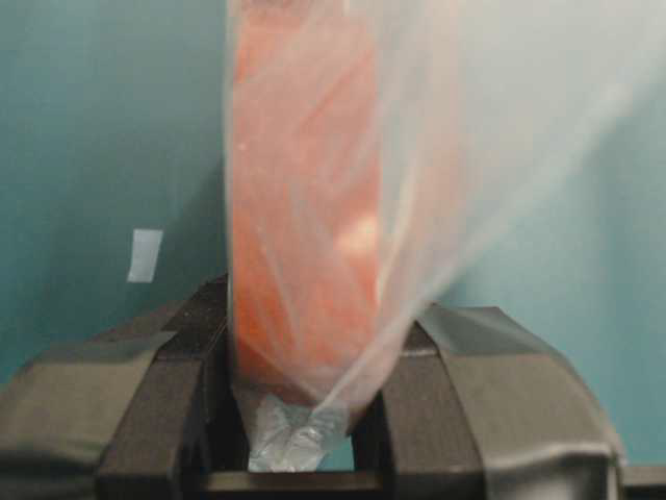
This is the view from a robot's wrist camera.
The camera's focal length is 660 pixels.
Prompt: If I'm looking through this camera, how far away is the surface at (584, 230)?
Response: 6.4in

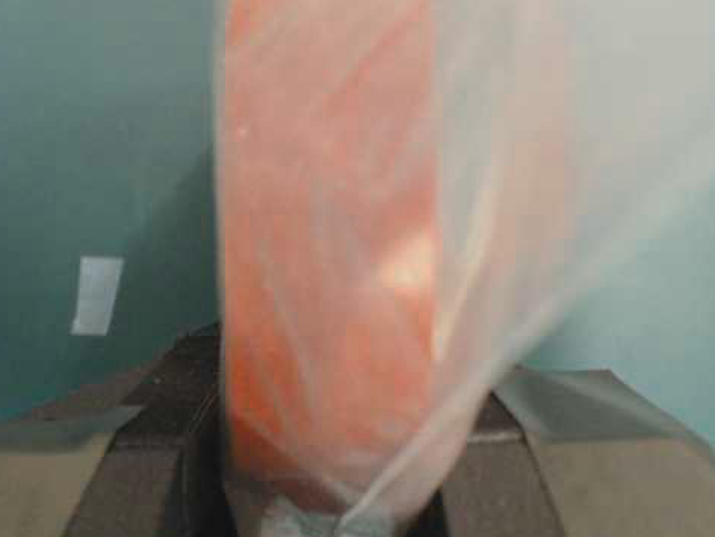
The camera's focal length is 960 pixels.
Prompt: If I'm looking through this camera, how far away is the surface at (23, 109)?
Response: 6.0in

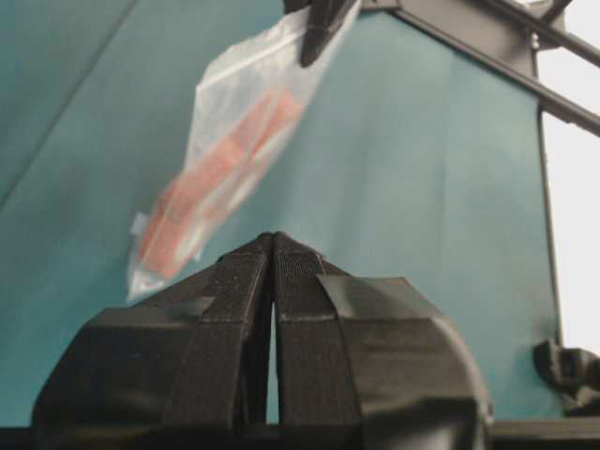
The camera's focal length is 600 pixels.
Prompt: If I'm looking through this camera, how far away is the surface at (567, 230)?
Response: 24.9in

